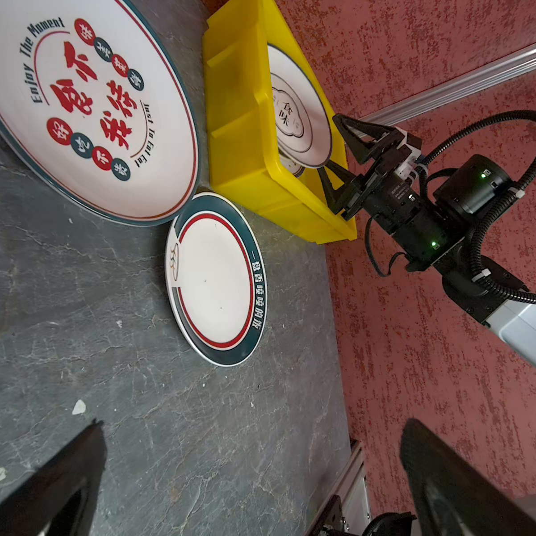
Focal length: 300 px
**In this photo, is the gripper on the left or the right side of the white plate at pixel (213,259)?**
Right

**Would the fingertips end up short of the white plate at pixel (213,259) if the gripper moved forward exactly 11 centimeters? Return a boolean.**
True

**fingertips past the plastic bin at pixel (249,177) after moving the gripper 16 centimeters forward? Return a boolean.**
False

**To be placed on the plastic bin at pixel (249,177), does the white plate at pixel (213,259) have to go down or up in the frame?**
Up

